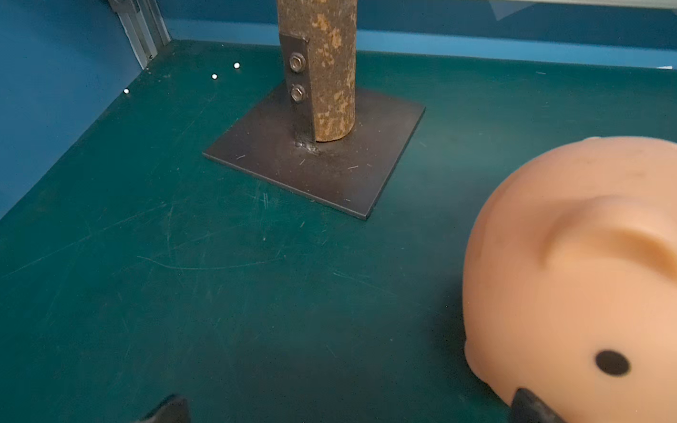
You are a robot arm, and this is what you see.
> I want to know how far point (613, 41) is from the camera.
33.6 centimetres
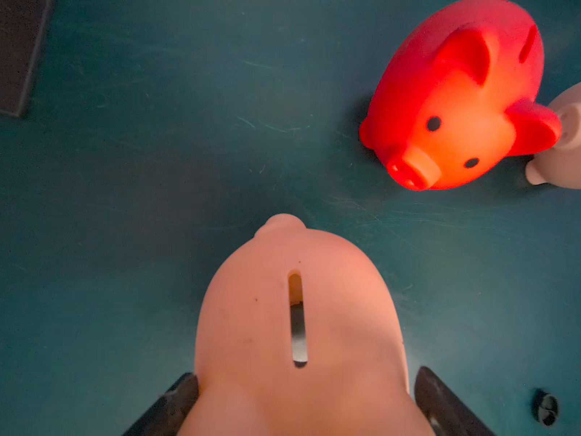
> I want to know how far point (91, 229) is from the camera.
16.8 centimetres
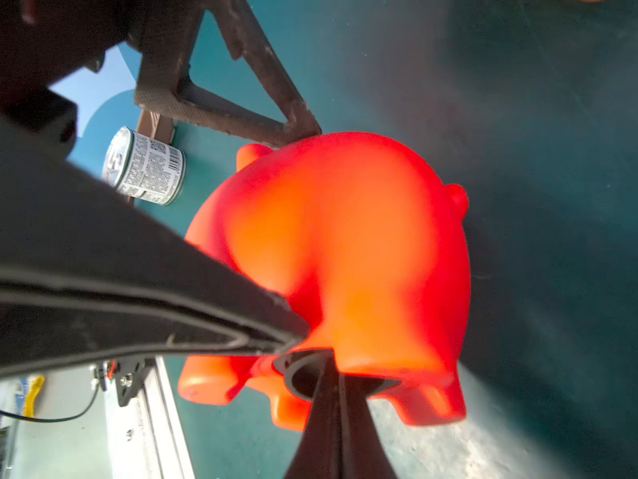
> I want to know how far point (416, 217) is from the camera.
9.1 centimetres
